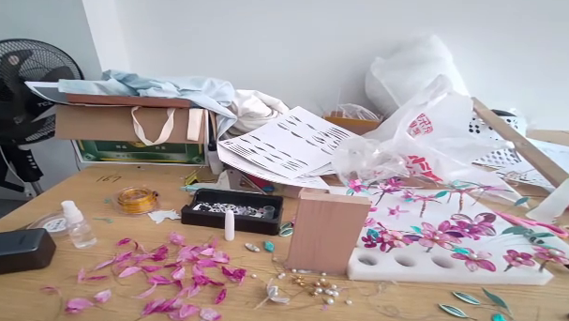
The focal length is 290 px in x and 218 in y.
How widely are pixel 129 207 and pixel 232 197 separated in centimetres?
18.4

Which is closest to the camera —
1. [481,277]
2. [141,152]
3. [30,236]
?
[30,236]

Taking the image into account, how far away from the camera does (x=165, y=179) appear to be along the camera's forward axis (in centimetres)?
61.0

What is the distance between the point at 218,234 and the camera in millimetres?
438

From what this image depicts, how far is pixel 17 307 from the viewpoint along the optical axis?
10.78 inches

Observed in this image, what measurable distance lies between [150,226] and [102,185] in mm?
213

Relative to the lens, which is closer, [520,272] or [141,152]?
[520,272]

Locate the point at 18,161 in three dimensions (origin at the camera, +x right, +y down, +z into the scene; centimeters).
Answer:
(-98.0, 0.5, 95.9)

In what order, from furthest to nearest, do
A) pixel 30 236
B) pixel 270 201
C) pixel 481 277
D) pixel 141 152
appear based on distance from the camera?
pixel 141 152, pixel 270 201, pixel 481 277, pixel 30 236

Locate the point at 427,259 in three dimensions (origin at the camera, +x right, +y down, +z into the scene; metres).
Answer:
(0.188, 0.181, 0.408)

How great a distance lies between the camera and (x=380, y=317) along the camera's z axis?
32.6 centimetres

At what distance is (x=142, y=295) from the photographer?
0.306 meters

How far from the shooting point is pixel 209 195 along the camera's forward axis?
540 millimetres

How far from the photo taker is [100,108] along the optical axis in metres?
0.566

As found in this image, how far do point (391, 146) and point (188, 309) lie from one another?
20.98 inches

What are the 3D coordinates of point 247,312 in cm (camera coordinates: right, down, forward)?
(-4.3, 22.9, 30.8)

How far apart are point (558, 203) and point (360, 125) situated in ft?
1.417

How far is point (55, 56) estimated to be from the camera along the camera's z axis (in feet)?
2.732

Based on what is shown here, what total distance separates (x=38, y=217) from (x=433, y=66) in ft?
3.597

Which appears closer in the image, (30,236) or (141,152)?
(30,236)

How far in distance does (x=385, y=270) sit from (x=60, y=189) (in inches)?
24.25

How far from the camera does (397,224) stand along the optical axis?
503 millimetres
